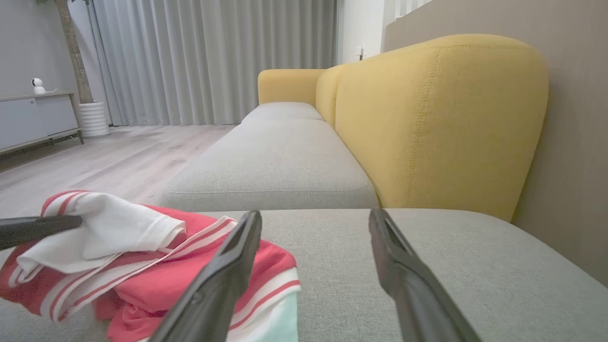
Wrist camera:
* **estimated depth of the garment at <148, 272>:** 0.2 metres
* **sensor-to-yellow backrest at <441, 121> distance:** 0.5 metres
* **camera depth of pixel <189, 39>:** 3.5 metres
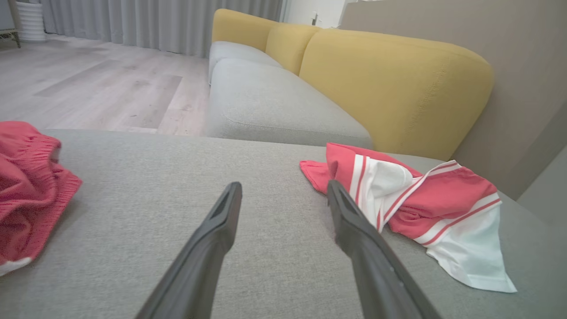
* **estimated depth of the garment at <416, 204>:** 0.3 metres
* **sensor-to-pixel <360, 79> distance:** 0.9 metres
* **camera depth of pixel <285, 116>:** 0.7 metres
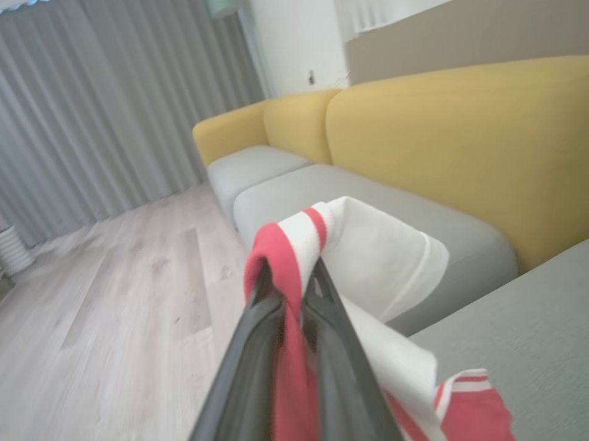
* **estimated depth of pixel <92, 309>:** 1.6 metres
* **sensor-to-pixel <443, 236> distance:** 0.7 metres
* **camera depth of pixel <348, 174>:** 1.3 metres
